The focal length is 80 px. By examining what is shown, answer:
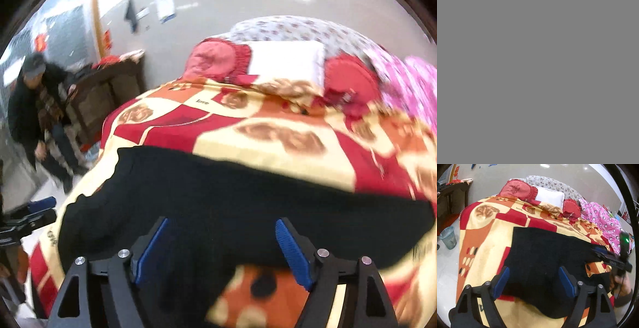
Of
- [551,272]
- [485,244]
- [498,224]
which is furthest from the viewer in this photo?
[498,224]

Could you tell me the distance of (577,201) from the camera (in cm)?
78.6

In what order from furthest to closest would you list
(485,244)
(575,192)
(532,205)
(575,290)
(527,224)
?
(575,192) > (532,205) > (527,224) > (485,244) > (575,290)

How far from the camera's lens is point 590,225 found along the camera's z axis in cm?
80.8

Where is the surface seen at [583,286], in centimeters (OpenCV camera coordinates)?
(5.0, 4.2, 6.1)

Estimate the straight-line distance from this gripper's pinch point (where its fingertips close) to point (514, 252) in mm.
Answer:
106

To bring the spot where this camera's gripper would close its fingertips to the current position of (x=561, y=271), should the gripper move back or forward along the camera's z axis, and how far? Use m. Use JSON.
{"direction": "back", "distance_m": 0.029}

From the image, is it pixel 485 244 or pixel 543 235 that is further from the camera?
pixel 543 235

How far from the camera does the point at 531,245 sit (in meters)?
0.241

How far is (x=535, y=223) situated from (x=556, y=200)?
0.637 metres

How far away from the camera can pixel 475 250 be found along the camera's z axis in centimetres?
25.0

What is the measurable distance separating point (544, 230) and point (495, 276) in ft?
0.807

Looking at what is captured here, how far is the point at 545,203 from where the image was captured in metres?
0.675

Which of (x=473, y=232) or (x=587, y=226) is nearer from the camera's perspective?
(x=473, y=232)

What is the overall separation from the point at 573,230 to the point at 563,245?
28.7 centimetres

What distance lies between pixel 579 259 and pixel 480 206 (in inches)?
24.45

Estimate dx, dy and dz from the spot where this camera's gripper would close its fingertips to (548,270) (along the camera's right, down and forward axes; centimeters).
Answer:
(3.6, 2.4, 5.5)

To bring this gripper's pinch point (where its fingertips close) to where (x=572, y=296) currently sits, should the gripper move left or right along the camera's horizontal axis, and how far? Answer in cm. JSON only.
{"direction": "right", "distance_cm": 3.9}

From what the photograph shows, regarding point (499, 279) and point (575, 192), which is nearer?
point (499, 279)

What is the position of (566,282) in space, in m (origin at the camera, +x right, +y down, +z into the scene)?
(0.040, 0.044, 0.083)

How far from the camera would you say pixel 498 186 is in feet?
2.894

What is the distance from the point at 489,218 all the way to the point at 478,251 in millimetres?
195

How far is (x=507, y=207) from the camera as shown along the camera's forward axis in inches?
19.39

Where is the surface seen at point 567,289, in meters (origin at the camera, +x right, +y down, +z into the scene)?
(0.040, 0.051, 0.075)

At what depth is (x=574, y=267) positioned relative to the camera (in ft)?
0.726

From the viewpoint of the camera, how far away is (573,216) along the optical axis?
0.756 meters

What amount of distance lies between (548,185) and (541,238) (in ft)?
2.839
